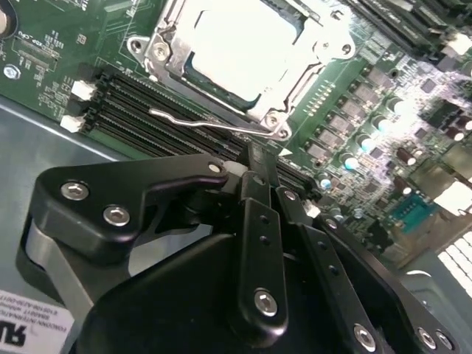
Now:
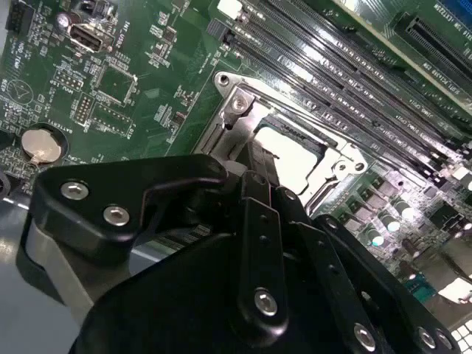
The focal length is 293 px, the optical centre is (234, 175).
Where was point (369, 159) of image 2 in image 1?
[358, 40]
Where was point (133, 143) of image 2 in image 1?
[90, 15]
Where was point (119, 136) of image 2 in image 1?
[73, 6]
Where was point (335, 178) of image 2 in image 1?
[318, 63]
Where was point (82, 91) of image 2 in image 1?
out of view
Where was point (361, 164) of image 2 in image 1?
[348, 47]
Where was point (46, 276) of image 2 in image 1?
on the gripper
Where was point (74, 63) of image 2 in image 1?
out of view
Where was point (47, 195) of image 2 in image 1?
on the gripper
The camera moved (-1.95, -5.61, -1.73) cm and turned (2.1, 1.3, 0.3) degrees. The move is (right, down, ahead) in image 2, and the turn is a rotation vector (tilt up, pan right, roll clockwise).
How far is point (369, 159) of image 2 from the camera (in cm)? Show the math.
Match in image 1: (358, 40)
Lens distortion: small
Corrected for the turn = (358, 40) rotated by (-2.1, -1.3, -0.3) degrees = (348, 53)
Parallax in y = 53 - 159 = -106 px
Pixels from centre = 53 - 175 = -122 px
Depth = (focal length · move down - pixels from centre · move ahead) / parallax = (293 · (-5.61) - (-122) · (-1.73)) / (-106) = (-1643.73 - 211.06) / (-106) = -1854.79 / (-106) = 17.5 cm
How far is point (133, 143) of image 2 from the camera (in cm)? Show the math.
Match in image 1: (90, 15)
Lens distortion: small
Corrected for the turn = (90, 15) rotated by (-2.1, -1.3, -0.3) degrees = (84, 28)
Parallax in y = 28 - 143 = -115 px
Pixels from centre = 28 - 175 = -147 px
Depth = (focal length · move down - pixels from centre · move ahead) / parallax = (293 · (-5.61) - (-147) · (-1.73)) / (-115) = (-1643.73 - 254.31) / (-115) = -1898.04 / (-115) = 16.5 cm
